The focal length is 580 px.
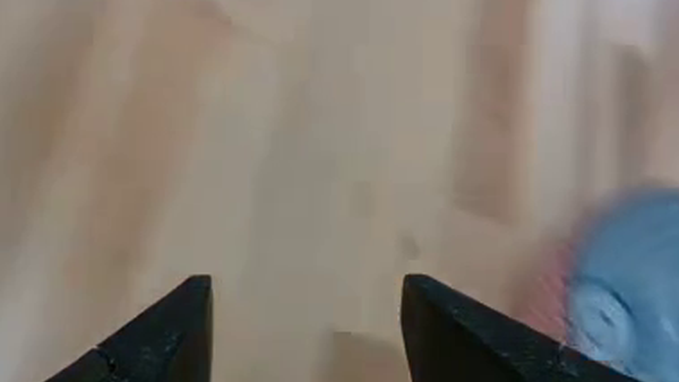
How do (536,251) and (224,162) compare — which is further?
(536,251)

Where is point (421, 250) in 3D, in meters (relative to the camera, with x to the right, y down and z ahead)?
(0.041, 0.030, 0.306)

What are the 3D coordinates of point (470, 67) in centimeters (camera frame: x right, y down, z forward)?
(7.5, -7.2, 35.4)

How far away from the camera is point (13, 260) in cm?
23.3

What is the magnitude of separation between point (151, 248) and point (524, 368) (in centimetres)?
21.3

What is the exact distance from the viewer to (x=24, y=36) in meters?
0.263

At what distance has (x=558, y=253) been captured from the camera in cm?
33.7

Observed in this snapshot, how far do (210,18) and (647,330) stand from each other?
29.0 centimetres

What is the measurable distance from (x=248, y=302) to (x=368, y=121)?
0.118 metres

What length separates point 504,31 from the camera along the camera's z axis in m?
0.372

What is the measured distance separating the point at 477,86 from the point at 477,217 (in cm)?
8.0

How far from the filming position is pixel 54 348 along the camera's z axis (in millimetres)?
229

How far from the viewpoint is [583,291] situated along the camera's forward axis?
332 mm

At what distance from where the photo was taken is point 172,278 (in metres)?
0.256

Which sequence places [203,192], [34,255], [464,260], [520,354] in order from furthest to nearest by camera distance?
[464,260] > [203,192] > [34,255] > [520,354]

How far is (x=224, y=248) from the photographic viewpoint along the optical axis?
0.881 ft

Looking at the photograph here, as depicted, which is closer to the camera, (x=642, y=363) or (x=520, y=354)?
(x=520, y=354)

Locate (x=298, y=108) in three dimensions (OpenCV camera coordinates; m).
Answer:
(-0.022, -0.043, 0.305)

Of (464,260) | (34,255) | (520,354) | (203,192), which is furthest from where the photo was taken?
(464,260)

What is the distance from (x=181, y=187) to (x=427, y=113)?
144mm

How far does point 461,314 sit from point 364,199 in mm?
214

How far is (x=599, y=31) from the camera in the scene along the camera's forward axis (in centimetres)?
40.1
